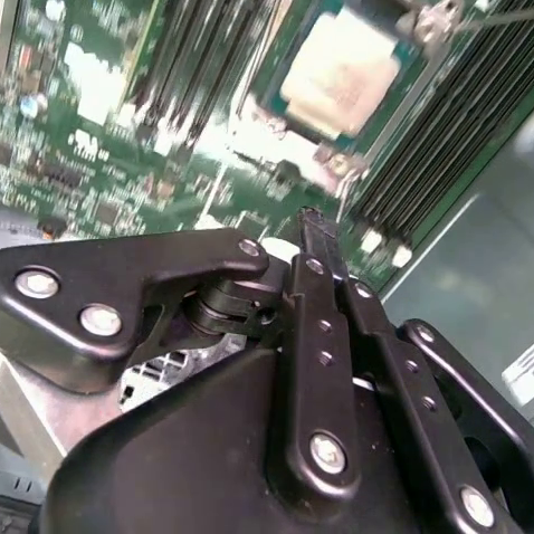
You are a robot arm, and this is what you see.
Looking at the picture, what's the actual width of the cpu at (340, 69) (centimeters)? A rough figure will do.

4 centimeters

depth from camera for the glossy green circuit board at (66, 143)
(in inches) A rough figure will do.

9 inches

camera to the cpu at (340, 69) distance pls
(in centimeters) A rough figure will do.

19 centimeters

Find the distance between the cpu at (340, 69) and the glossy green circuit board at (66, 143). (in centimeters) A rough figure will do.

14 centimeters

